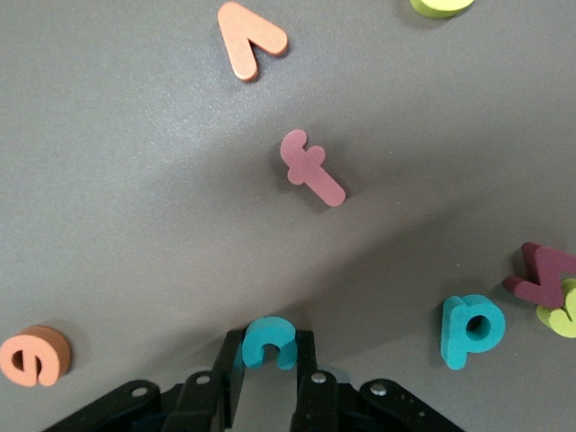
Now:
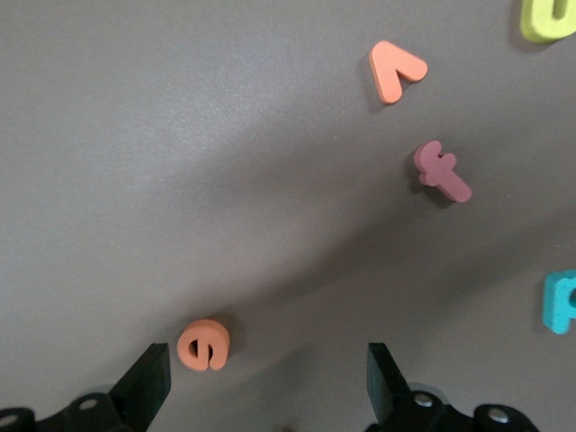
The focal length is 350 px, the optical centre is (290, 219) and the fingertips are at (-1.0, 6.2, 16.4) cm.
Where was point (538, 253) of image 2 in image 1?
[434, 273]
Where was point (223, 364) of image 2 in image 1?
[55, 381]
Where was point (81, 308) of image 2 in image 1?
out of view
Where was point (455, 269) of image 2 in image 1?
[335, 286]
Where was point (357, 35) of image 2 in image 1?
out of view
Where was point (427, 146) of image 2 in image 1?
[288, 136]
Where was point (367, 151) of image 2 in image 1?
[224, 138]
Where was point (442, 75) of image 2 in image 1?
[312, 48]
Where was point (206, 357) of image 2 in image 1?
[33, 371]
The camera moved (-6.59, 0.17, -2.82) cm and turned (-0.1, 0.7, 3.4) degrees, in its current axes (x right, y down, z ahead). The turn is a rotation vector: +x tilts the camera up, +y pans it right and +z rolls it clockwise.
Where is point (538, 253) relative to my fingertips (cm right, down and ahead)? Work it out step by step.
In image 1: (434, 273)
Lens distortion: small
Corrected for the turn = (434, 273) rotated by (0.1, -0.7, -3.4) degrees = (432, 264)
Disparity in x = 432 - 538 = -106 px
Pixels from centre = 432 - 290 = 142 px
Depth = (focal length * move right - pixels from centre * move ahead) / disparity = (350 * (-6.59) - 142 * (-2.82)) / (-106) = (-2306.5 - (-400.44)) / (-106) = -1906.06 / (-106) = 18.0 cm
Right of the camera: about 12.9 cm
Down from the camera: about 1.7 cm
Offset = (right, down, depth) - fingertips = (12.9, 1.7, 18.0) - (-1.0, 6.2, 16.4) = (13.9, -4.5, 1.6) cm
Would closing now pinch that exact spot? no
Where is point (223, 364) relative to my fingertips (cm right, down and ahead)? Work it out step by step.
In image 1: (55, 381)
Lens distortion: small
Corrected for the turn = (55, 381) rotated by (0.1, -0.7, -3.4) degrees = (59, 395)
Disparity in x = 59 - 223 = -164 px
Pixels from centre = 59 - 290 = -231 px
Depth = (focal length * move right - pixels from centre * move ahead) / disparity = (350 * (-6.59) - (-231) * (-2.82)) / (-164) = (-2306.5 - 651.42) / (-164) = -2957.92 / (-164) = 18.0 cm
Right of the camera = (x - centre x) * depth / focal length = (223 - 290) * 18.0 / 350 = -3.4 cm
Down from the camera = (y - centre y) * depth / focal length = (364 - 219) * 18.0 / 350 = 7.5 cm
Offset = (right, down, depth) - fingertips = (-3.4, 7.5, 18.0) - (-1.0, 6.2, 16.4) = (-2.4, 1.3, 1.6) cm
Would closing now pinch that exact spot? maybe
